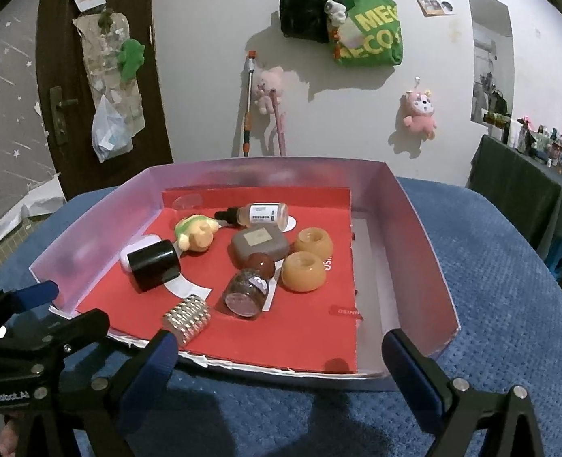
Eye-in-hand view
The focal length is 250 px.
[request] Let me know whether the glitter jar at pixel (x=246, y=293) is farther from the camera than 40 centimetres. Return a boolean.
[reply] false
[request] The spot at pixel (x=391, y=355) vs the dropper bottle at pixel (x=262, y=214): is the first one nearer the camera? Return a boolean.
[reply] true
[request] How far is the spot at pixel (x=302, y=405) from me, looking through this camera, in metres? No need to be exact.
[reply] Somewhere near 0.12 metres.
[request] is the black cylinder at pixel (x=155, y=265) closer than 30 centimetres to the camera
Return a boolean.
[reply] true
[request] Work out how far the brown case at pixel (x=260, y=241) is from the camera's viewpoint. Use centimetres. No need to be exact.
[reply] Approximately 23 centimetres.
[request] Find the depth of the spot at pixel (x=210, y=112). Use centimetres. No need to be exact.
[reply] Its depth is about 129 centimetres.
